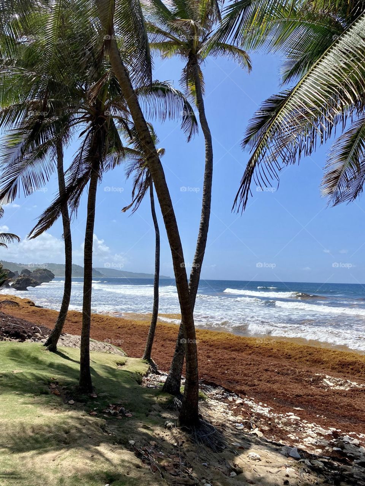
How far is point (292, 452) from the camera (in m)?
4.363
